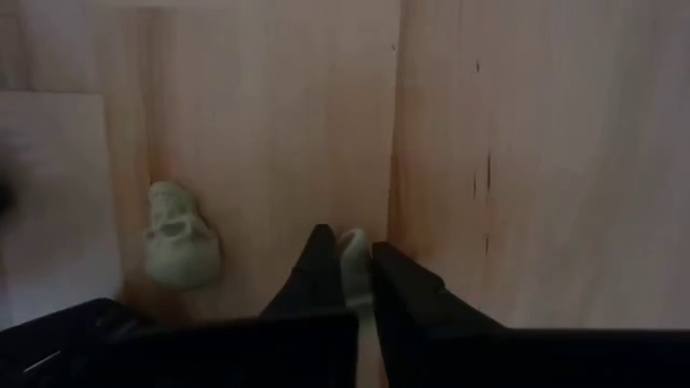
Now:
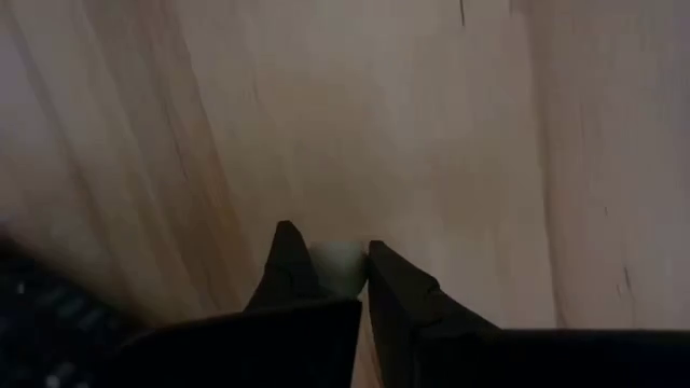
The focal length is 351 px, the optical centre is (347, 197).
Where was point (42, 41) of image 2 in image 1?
out of view
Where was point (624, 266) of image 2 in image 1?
[488, 160]
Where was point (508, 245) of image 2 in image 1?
[345, 82]
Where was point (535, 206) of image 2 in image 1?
[389, 38]
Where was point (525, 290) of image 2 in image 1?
[357, 152]
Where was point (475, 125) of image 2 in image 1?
out of view
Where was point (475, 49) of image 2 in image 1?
out of view
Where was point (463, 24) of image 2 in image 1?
out of view
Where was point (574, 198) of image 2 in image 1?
[440, 43]
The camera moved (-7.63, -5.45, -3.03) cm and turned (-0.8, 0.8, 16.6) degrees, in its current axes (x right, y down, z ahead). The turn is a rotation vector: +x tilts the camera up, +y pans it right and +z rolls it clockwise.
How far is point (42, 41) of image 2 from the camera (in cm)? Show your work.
Match in image 1: out of view, so can't triangulate
Depth ≈ 11.3 cm
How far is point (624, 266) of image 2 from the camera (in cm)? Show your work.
Match in image 1: (488, 160)
Lens distortion: small
With the camera's turn undone = (488, 160) rotated by (0.8, -0.8, -16.6) degrees = (466, 117)
Parallax in x = 466 − 624 = -158 px
Pixels from centre = 466 − 347 = 119 px
Depth = (focal length × move right − pixels from centre × move ahead) / parallax = (351 × (-7.63) − 119 × (-3.03)) / (-158) = (-2678.13 − (-360.57)) / (-158) = -2317.56 / (-158) = 14.7 cm
